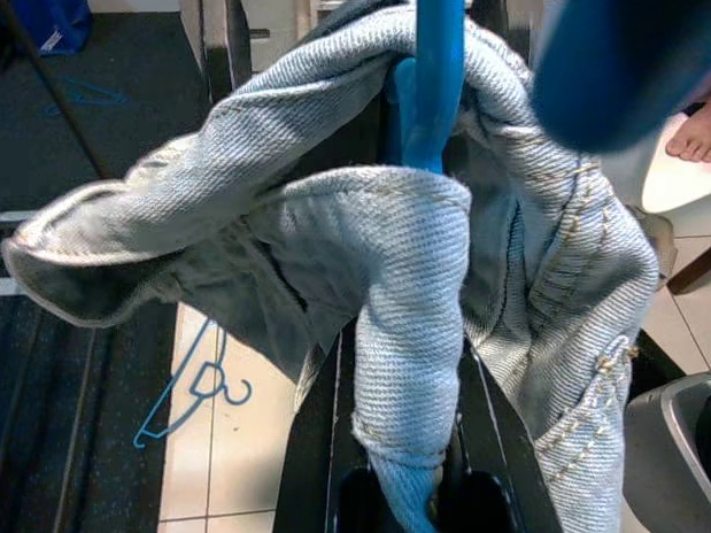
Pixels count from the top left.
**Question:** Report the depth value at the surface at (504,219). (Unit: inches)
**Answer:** 3.9 in.

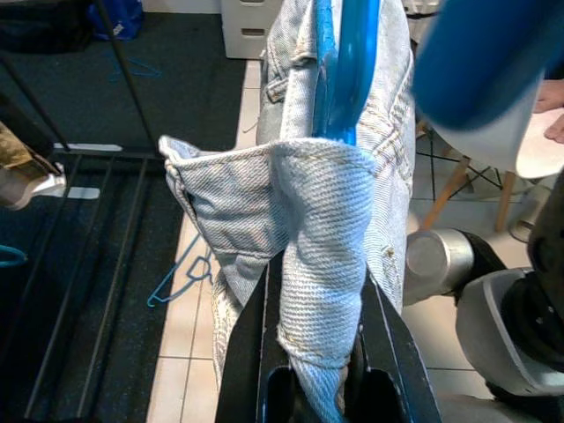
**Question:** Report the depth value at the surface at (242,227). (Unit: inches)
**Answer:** 4.3 in.

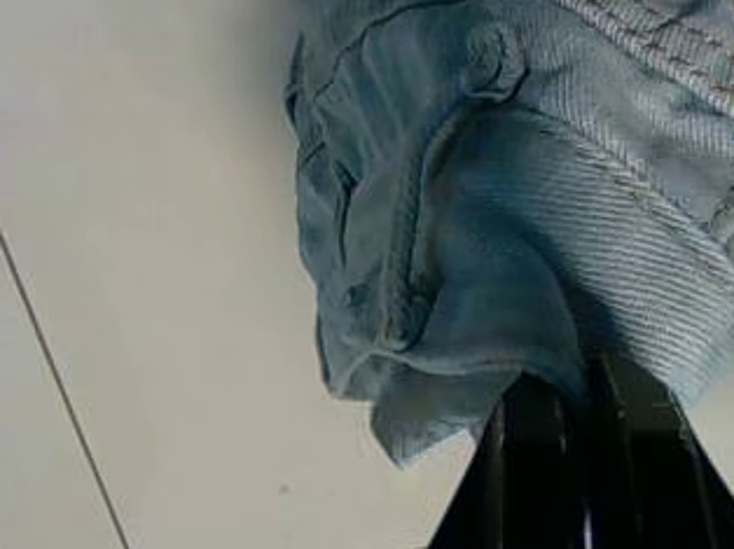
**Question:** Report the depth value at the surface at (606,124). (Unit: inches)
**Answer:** 5.3 in.

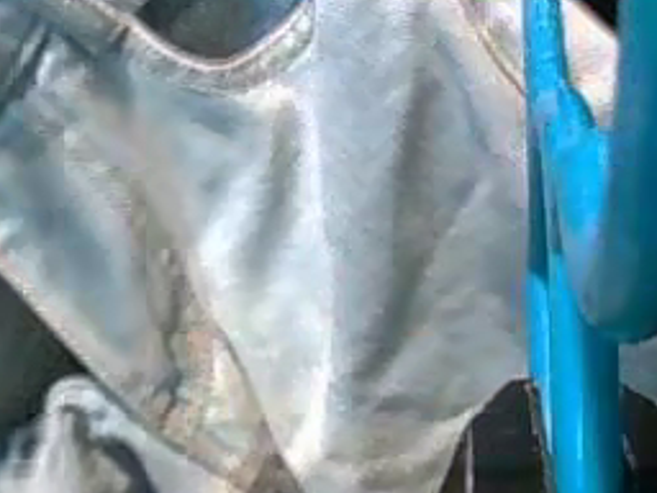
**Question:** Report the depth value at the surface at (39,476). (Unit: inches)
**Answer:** 12.4 in.

